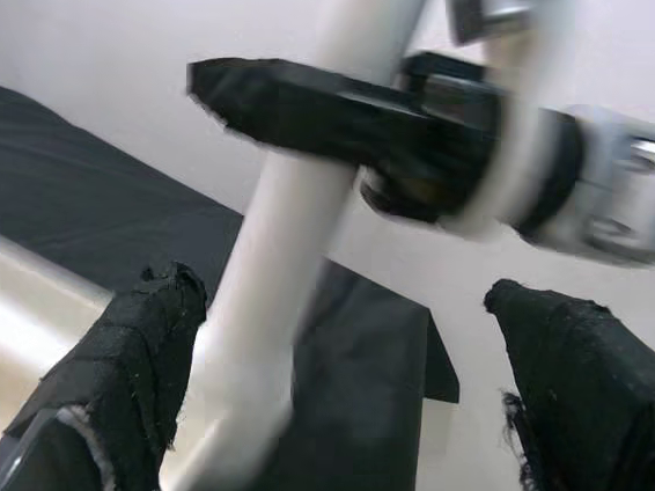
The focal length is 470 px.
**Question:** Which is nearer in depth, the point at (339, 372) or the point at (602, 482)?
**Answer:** That would be the point at (602, 482).

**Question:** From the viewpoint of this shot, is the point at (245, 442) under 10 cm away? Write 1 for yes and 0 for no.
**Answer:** 0

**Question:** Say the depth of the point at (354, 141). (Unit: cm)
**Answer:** Roughly 15.1 cm.

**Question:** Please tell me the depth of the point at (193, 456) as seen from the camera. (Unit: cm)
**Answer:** Around 20.5 cm.

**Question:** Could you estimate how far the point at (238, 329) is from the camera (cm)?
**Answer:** It's 21.6 cm away.

